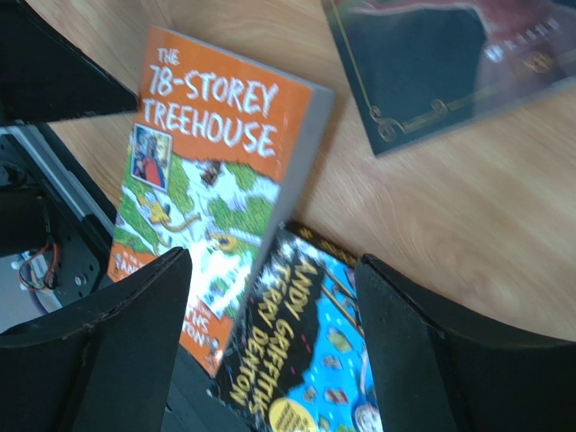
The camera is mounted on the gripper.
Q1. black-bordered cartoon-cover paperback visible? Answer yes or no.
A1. yes

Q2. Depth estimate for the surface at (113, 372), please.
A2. 0.081 m

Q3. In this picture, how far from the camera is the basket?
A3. not in this picture

